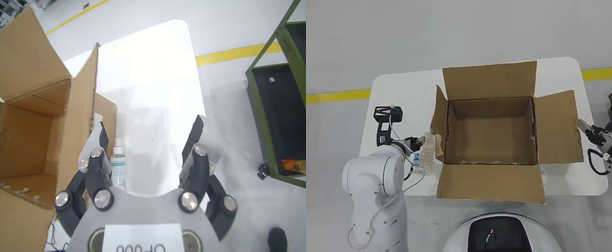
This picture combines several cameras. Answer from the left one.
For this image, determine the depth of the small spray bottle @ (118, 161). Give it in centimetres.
The depth is 30.0 cm.

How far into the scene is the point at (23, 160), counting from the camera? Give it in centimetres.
About 35.1 cm from the camera.

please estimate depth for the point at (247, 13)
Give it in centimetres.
The camera is 90.6 cm from the point at (247, 13).

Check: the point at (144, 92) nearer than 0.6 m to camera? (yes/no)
yes

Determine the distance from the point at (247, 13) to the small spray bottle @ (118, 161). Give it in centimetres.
Around 160.1 cm.

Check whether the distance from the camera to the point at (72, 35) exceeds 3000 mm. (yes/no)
no

